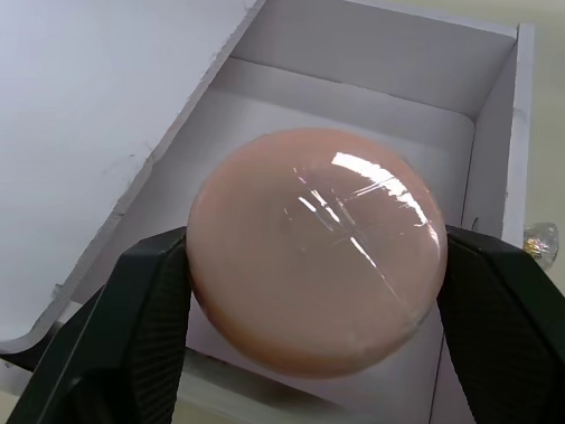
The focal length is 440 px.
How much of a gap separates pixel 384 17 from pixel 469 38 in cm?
3.1

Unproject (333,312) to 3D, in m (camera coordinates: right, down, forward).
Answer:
(0.009, 0.019, 0.083)

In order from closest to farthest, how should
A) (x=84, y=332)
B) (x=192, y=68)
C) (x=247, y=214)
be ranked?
(x=84, y=332) → (x=247, y=214) → (x=192, y=68)

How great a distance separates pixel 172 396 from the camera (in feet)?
0.27

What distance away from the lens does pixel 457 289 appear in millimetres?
93

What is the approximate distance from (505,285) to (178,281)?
2.35 inches

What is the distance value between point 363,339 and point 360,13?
0.407 feet

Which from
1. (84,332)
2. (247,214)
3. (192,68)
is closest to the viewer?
(84,332)

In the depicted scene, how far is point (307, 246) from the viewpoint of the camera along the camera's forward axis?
0.290 feet

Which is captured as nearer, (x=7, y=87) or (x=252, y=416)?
(x=252, y=416)

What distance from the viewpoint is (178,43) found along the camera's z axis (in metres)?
0.14

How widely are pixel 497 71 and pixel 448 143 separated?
3.1 centimetres

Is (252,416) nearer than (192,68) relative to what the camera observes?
Yes

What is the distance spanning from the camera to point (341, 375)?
0.271ft

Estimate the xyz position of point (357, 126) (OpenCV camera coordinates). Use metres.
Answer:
(0.030, -0.034, 0.177)

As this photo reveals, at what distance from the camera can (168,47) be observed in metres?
0.14

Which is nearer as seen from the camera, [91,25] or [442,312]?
[442,312]

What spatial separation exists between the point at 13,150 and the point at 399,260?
106 millimetres

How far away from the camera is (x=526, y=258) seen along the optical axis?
8.0cm

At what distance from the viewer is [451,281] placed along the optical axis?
0.313 feet

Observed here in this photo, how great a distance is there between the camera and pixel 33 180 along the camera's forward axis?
4.46 inches

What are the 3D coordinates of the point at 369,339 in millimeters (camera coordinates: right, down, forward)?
(16, 23, 81)

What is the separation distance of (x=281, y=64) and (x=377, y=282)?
0.432 feet
